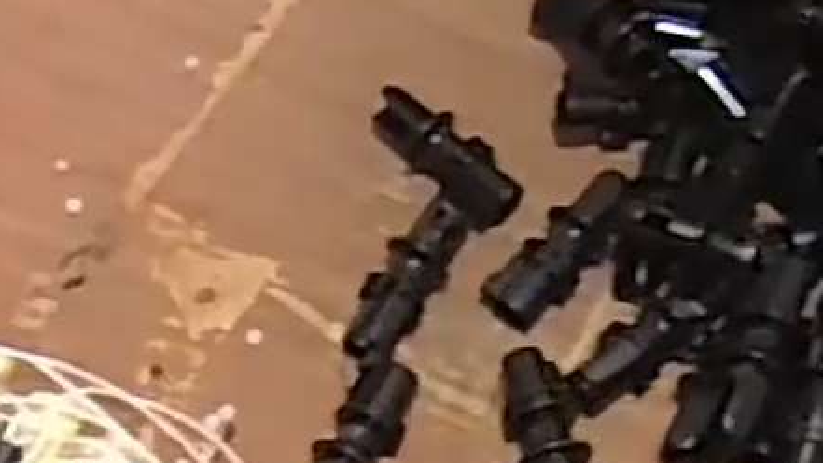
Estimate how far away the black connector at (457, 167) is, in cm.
55.1
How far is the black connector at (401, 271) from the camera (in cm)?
52.4
